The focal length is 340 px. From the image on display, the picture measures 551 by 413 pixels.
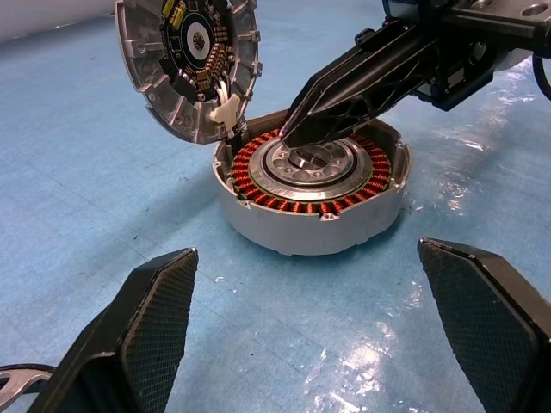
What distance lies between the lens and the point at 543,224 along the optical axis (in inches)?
6.47

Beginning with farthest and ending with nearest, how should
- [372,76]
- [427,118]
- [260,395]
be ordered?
1. [427,118]
2. [372,76]
3. [260,395]

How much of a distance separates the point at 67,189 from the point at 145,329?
0.161m

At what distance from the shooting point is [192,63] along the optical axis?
5.58 inches

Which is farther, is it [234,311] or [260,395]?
[234,311]

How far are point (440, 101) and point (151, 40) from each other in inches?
4.74

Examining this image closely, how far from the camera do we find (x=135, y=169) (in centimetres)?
20.5

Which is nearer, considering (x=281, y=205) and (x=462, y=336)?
(x=462, y=336)

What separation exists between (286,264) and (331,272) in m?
0.020

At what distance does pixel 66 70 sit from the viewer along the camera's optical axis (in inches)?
13.01

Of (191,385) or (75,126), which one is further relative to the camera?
(75,126)

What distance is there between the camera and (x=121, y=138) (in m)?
0.228

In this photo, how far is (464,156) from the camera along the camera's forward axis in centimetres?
20.5

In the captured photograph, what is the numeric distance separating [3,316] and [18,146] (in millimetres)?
140

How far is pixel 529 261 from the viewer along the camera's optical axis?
0.148 meters

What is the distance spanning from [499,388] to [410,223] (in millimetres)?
105

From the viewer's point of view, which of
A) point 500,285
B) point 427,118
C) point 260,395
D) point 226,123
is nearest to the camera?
point 500,285

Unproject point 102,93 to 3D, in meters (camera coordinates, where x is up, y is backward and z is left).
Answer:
(0.101, -0.281, 0.146)

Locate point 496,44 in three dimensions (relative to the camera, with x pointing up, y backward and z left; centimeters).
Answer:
(6.2, -12.2, -8.1)

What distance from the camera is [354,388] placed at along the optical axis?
11.4 centimetres

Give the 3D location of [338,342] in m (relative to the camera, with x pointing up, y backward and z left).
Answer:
(-0.048, -0.125, -0.023)

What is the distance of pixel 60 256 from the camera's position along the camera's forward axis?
0.521 ft

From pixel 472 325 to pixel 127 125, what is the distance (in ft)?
0.786
